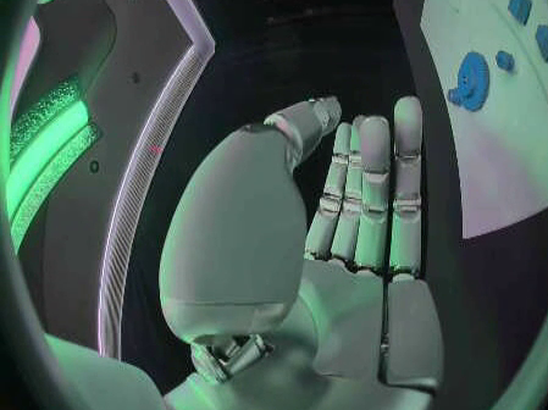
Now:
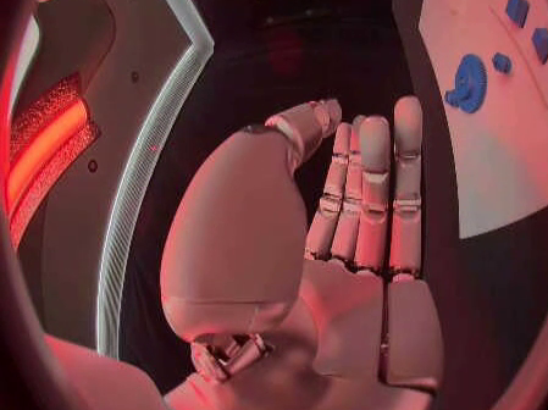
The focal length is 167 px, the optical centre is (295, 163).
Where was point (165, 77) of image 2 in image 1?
[166, 77]
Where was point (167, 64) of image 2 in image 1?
[168, 64]
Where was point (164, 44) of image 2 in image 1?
[164, 44]
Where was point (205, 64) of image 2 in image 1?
[206, 64]
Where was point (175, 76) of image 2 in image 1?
[176, 76]
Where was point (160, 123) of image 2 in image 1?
[161, 124]
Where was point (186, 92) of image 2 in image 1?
[187, 92]
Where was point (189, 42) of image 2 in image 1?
[190, 42]
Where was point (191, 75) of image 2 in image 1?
[191, 75]
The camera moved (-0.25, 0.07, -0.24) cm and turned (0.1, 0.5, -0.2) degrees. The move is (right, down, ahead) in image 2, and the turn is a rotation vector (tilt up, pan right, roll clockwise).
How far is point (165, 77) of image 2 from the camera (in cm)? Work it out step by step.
In image 1: (166, 77)
Lens distortion: too large to triangulate
Depth by eye ≈ 100.0 cm
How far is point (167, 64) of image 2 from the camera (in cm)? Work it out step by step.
In image 1: (168, 64)
Lens distortion: too large to triangulate
Depth by eye ≈ 98.3 cm
